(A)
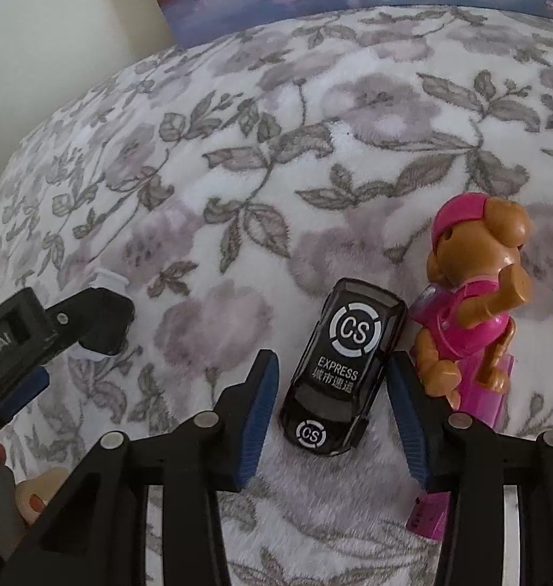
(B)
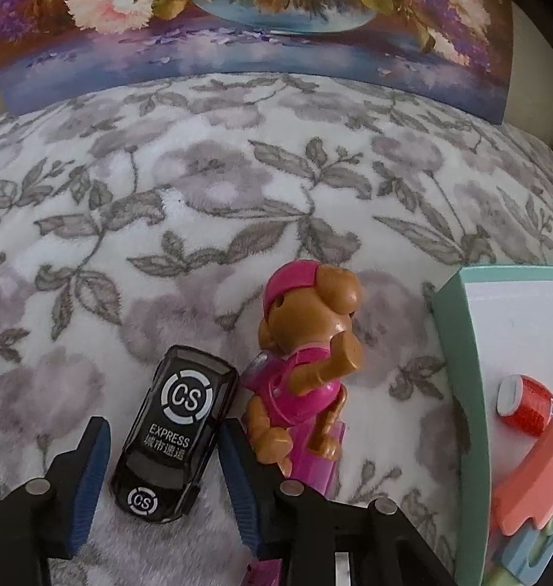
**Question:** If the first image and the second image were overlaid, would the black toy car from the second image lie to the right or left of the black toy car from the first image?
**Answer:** Left

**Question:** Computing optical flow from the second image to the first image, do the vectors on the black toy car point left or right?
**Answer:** Right

